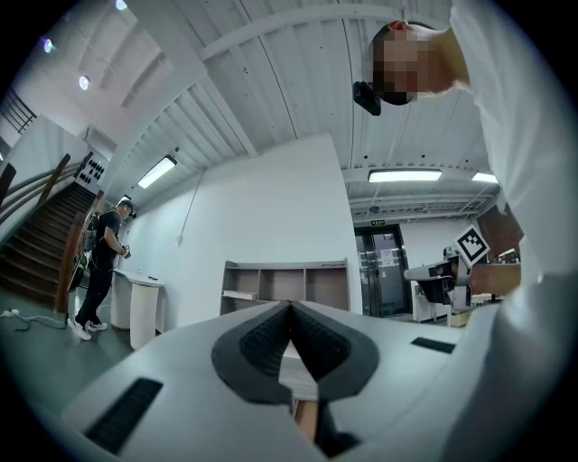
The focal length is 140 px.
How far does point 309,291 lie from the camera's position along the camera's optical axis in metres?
0.89

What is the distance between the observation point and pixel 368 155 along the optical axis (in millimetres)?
1741

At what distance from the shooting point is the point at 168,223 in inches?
71.67

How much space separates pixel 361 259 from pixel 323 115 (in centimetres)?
326.0

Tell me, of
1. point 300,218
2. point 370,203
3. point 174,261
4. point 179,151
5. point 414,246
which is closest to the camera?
point 300,218

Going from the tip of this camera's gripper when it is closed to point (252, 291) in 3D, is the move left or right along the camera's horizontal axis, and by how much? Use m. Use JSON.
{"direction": "left", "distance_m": 0.285}

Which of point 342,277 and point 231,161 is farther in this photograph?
point 231,161

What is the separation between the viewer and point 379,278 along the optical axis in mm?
2967

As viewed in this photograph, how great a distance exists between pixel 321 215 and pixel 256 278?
72.9 centimetres

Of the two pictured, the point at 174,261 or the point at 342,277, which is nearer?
the point at 342,277

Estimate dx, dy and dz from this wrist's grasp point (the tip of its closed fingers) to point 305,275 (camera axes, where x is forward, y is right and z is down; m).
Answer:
(0.693, 0.100, 0.212)

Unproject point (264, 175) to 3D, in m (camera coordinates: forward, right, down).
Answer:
(1.478, -0.271, -0.651)

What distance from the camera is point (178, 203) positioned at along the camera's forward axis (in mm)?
1924

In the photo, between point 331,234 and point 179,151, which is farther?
point 179,151

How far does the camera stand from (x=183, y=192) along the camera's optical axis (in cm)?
199.9

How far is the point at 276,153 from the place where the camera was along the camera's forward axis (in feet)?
5.16

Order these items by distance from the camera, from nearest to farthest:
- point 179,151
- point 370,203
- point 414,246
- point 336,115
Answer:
1. point 336,115
2. point 179,151
3. point 370,203
4. point 414,246

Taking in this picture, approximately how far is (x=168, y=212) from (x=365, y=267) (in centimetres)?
448.3

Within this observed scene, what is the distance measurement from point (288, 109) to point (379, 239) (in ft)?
11.85

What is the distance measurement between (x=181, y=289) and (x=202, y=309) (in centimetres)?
41.9

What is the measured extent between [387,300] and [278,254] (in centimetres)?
337.0

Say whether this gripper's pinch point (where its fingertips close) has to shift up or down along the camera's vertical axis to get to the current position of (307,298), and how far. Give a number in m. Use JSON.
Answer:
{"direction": "down", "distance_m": 0.375}

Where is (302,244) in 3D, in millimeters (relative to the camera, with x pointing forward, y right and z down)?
(1045, 110, 99)

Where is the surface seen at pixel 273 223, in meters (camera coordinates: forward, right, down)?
(1.195, -0.130, -0.079)

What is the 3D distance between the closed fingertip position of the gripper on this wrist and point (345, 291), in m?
0.87

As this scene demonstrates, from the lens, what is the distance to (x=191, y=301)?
1.15m

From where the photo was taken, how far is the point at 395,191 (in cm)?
235.8
